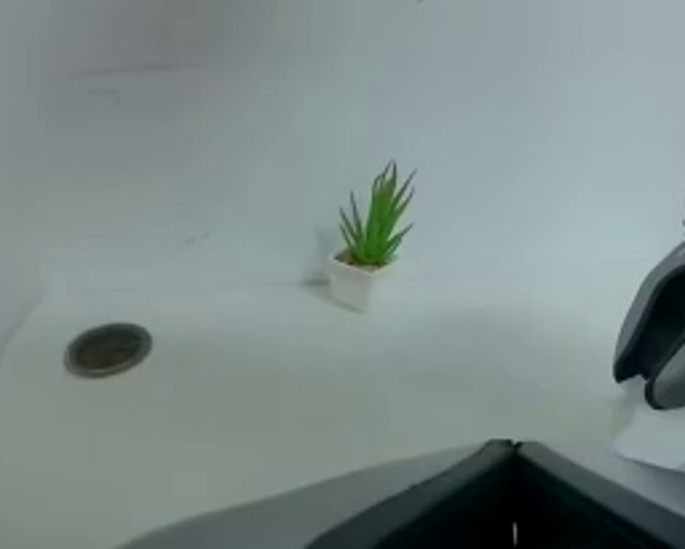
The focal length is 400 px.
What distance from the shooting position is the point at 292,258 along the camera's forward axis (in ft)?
1.373

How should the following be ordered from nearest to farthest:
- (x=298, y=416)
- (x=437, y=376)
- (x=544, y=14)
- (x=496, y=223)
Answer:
1. (x=298, y=416)
2. (x=437, y=376)
3. (x=544, y=14)
4. (x=496, y=223)

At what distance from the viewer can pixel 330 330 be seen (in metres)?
0.360

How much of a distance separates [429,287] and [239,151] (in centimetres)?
22.6

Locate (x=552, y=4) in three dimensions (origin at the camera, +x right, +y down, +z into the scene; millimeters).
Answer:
(197, -291, 332)

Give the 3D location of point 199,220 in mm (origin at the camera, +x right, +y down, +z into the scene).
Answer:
(-131, -47, 388)

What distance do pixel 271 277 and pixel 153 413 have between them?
0.601 ft

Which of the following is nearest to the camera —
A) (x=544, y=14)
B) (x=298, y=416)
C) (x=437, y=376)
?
(x=298, y=416)

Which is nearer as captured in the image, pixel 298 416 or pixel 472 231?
pixel 298 416

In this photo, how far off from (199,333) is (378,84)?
0.863 feet

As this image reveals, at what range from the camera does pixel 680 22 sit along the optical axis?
0.346m

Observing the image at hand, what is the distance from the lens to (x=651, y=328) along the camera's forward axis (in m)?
0.206

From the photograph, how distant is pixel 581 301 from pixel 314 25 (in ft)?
1.299

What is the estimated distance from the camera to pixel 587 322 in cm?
36.3

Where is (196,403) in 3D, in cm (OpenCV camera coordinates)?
(-10.0, 8.4, 28.2)

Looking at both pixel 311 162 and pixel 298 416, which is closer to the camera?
pixel 298 416

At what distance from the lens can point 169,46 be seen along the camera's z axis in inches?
12.65

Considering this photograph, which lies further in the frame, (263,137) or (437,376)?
(263,137)

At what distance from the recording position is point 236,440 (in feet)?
0.832

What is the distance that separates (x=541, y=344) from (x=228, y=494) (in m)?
0.272

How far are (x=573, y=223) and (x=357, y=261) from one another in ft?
0.968

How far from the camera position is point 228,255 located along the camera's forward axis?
16.01 inches

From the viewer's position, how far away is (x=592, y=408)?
25.5 centimetres
